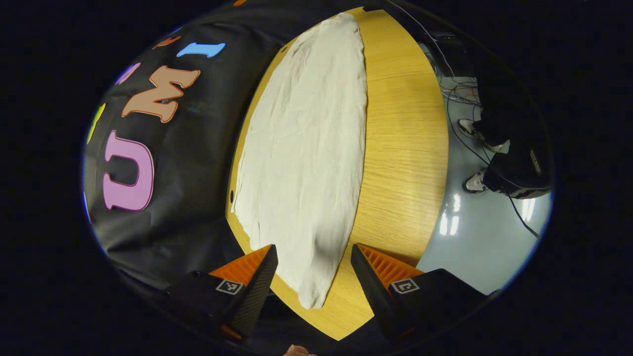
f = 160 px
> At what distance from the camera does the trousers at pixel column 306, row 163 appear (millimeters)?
Its depth is about 224 millimeters.
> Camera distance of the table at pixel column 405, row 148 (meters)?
The camera is 0.123 meters from the table at pixel column 405, row 148.
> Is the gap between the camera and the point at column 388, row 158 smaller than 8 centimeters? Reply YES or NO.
NO
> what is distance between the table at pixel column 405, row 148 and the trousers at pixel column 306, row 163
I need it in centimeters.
13.8 centimeters
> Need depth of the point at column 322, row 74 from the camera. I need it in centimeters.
Estimated at 22.1 centimeters.
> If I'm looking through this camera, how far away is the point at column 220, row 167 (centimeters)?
Somewhere near 59.5 centimeters.
